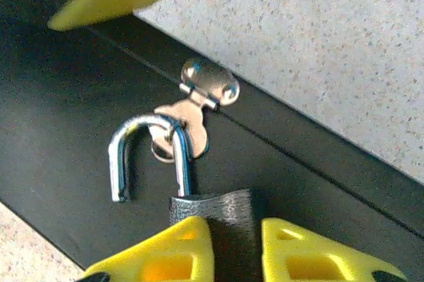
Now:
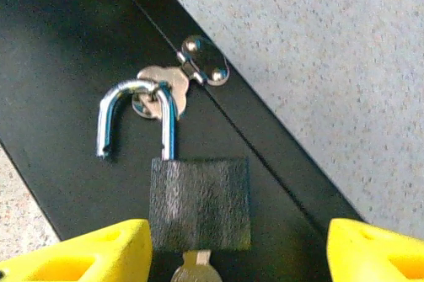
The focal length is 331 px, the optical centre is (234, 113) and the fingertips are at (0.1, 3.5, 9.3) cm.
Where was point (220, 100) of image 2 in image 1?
[239, 117]
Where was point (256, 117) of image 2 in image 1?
[281, 121]
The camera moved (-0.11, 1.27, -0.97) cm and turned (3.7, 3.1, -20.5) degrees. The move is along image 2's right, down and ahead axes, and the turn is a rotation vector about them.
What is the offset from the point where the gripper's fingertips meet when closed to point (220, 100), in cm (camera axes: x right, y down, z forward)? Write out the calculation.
In image 1: (239, 117)
Lens distortion: small
Without the rotation = (239, 117) rotated by (-3.7, -3.1, 20.5) degrees = (216, 136)
Parallax in y = 136 - 100 = 36 px
Pixels from centre = 136 - 113 = 23 px
Depth = (focal length * move down - pixels from centre * move ahead) / parallax = (331 * 1.27 - 23 * (-0.97)) / 36 = (420.37 - (-22.31)) / 36 = 442.68 / 36 = 12.3 cm
Right of the camera = (x - centre x) * depth / focal length = (220 - 234) * 12.3 / 331 = -0.5 cm
Down from the camera = (y - centre y) * depth / focal length = (100 - 113) * 12.3 / 331 = -0.5 cm
Offset = (right, down, depth) - fingertips = (-0.5, -0.5, 12.3) - (0.1, 3.5, 9.3) = (-0.6, -4.0, 3.0) cm
Would closing now pinch that exact spot? no
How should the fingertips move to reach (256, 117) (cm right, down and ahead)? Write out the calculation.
In image 1: (281, 121)
Lens distortion: small
Without the rotation = (281, 121) rotated by (-3.7, -3.1, 20.5) degrees = (254, 155)
Parallax in y = 155 - 117 = 38 px
Pixels from centre = 155 - 113 = 42 px
Depth = (focal length * move down - pixels from centre * move ahead) / parallax = (331 * 1.27 - 42 * (-0.97)) / 38 = (420.37 - (-40.74)) / 38 = 461.11 / 38 = 12.1 cm
Right of the camera = (x - centre x) * depth / focal length = (256 - 234) * 12.1 / 331 = 0.8 cm
Down from the camera = (y - centre y) * depth / focal length = (117 - 113) * 12.1 / 331 = 0.1 cm
Offset = (right, down, depth) - fingertips = (0.8, 0.1, 12.1) - (0.1, 3.5, 9.3) = (0.7, -3.4, 2.8) cm
Would closing now pinch that exact spot? no
